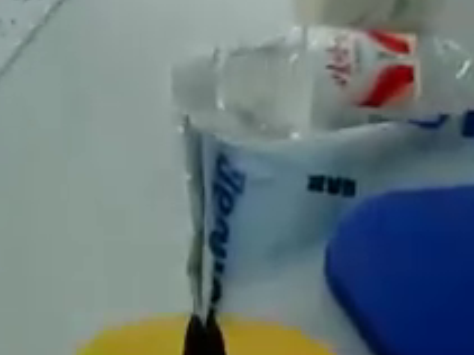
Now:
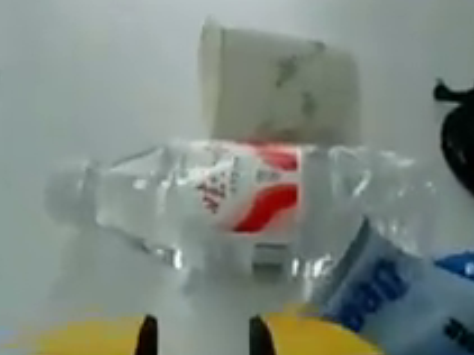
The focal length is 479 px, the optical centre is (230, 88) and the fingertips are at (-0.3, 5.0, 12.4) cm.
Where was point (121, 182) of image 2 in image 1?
[246, 66]
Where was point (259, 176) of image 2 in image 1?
[379, 57]
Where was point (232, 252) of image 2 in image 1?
[356, 127]
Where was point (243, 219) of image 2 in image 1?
[369, 94]
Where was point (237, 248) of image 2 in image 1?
[361, 123]
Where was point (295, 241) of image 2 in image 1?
[416, 115]
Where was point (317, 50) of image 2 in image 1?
out of view
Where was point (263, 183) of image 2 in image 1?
[384, 63]
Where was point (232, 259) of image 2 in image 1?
[355, 134]
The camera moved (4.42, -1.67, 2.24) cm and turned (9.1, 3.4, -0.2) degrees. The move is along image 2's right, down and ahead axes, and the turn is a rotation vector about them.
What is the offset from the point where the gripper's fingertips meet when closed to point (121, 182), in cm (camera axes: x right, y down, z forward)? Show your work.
In image 1: (246, 66)
Lens distortion: small
With the camera's turn undone = (246, 66) rotated by (-9.1, -3.4, 0.2) degrees = (217, 142)
Parallax in x = 217 - 121 = 96 px
Pixels from centre = 217 - 230 = -13 px
Depth = (focal length × move right - pixels from centre × move ahead) / parallax = (479 × 4.42 - (-13) × 2.24) / 96 = (2117.18 - (-29.12)) / 96 = 2146.3 / 96 = 22.4 cm
Right of the camera ≈ -5.3 cm
Down from the camera ≈ 4.5 cm
Offset = (right, down, depth) - fingertips = (-5.3, 4.5, 22.4) - (-0.3, 5.0, 12.4) = (-5.0, -0.5, 10.0) cm
Between the fingers? no
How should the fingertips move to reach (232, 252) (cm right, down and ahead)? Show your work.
In image 1: (356, 127)
Lens distortion: small
With the camera's turn undone = (356, 127) rotated by (-9.1, -3.4, 0.2) degrees = (329, 205)
Parallax in x = 329 - 232 = 97 px
Pixels from centre = 329 - 230 = 99 px
Depth = (focal length × move right - pixels from centre × move ahead) / parallax = (479 × 4.42 - 99 × 2.24) / 97 = (2117.18 - 221.76) / 97 = 1895.42 / 97 = 19.5 cm
Right of the camera ≈ 0.1 cm
Down from the camera ≈ 7.0 cm
Offset = (right, down, depth) - fingertips = (0.1, 7.0, 19.5) - (-0.3, 5.0, 12.4) = (0.4, 2.0, 7.1) cm
Between the fingers? no
